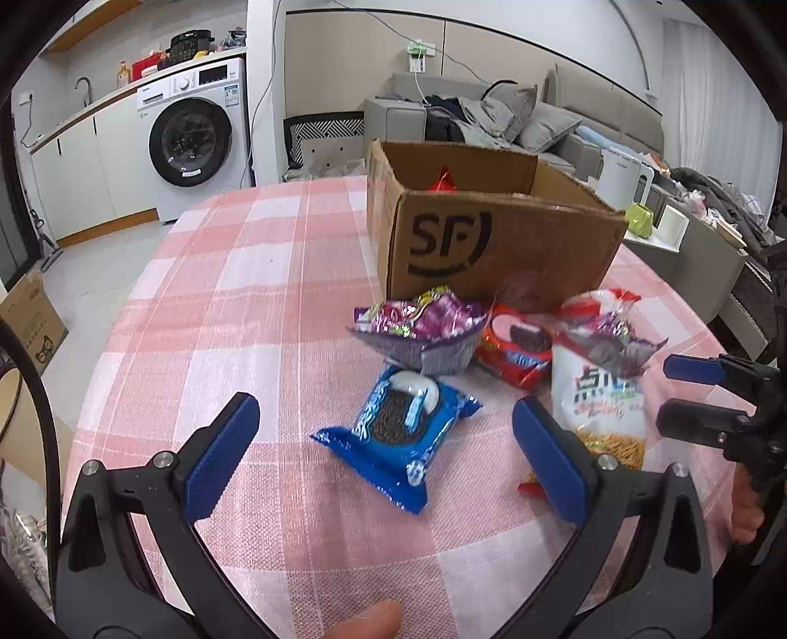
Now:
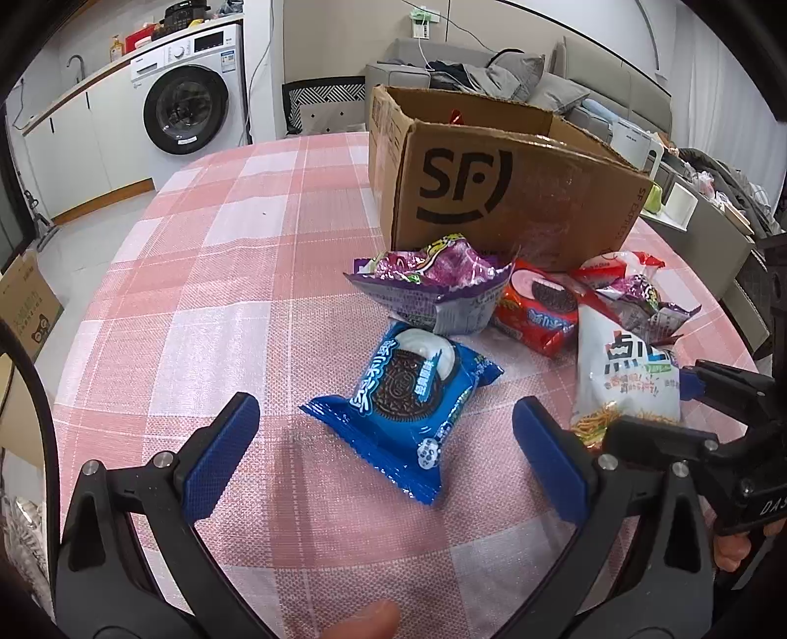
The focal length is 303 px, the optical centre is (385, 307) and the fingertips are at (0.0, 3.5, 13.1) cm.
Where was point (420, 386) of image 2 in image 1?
[409, 418]
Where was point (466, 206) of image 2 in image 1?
[451, 261]
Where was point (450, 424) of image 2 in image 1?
[434, 449]
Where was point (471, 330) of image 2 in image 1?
[454, 370]
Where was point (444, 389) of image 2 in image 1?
[429, 421]
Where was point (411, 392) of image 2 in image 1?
[402, 424]
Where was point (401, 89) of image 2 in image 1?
[396, 143]
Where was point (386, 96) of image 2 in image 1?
[381, 154]
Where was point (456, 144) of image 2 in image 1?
[441, 209]
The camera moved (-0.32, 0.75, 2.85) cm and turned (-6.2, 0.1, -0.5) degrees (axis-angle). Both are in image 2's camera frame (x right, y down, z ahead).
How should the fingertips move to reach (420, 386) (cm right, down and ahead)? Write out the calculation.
Same point in image 1: (409, 418)
Lens distortion: small
With the camera's turn undone = (409, 418) rotated by (6.2, -0.1, 0.5) degrees = (407, 382)
Parallax in x = 407 - 420 = -13 px
Pixels from centre = 407 - 385 = 22 px
Depth = (focal length · move right - pixels from centre · move ahead) / parallax = (303 · (-0.32) - 22 · 2.85) / (-13) = (-96.96 - 62.7) / (-13) = -159.66 / (-13) = 12.3 cm
Right of the camera = (x - centre x) · depth / focal length = (420 - 385) · 12.3 / 303 = 1.4 cm
Down from the camera = (y - centre y) · depth / focal length = (386 - 307) · 12.3 / 303 = 3.2 cm
From the fingertips = (right, down, depth) - fingertips = (1.4, 3.2, 12.3) - (0.0, 3.5, 13.1) = (1.4, -0.3, -0.8) cm
Would the fingertips close on that exact spot? yes
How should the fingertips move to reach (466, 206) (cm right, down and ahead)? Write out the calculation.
Same point in image 1: (451, 261)
Lens distortion: too large to triangulate
Depth ≈ 17.0 cm
Right of the camera ≈ 4.8 cm
Down from the camera ≈ -6.0 cm
From the fingertips = (right, down, depth) - fingertips = (4.8, -6.0, 17.0) - (0.0, 3.5, 13.1) = (4.8, -9.5, 3.9) cm
Would the fingertips close on that exact spot? no
